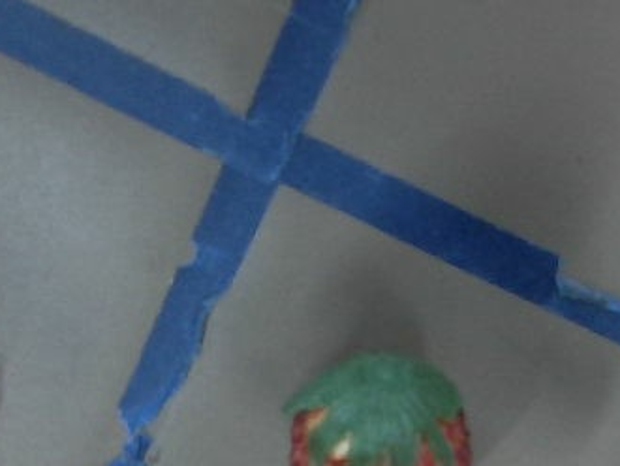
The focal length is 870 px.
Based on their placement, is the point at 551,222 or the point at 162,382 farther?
the point at 162,382

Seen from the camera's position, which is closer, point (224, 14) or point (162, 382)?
point (224, 14)

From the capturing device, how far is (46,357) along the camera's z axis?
6.56 inches

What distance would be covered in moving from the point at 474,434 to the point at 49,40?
0.101 meters

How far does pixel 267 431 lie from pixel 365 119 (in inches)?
2.47

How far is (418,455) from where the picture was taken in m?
0.133

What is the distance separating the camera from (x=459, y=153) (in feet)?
0.464

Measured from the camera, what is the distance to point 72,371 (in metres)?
0.167

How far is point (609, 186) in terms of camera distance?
0.139m

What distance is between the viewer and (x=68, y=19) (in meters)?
0.144

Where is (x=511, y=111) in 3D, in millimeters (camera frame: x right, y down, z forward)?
(32, -19, 138)

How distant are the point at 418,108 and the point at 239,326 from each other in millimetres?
51

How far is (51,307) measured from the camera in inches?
6.40

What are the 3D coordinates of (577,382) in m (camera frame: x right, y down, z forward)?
(0.048, 0.027, 0.152)

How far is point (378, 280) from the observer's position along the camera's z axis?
0.151 meters

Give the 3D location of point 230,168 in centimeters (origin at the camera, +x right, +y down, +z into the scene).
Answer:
(-1.3, -1.1, 14.8)

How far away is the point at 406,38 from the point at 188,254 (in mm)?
53

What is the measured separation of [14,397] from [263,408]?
48mm

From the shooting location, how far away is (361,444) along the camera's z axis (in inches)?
5.28

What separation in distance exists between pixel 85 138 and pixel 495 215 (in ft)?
0.230
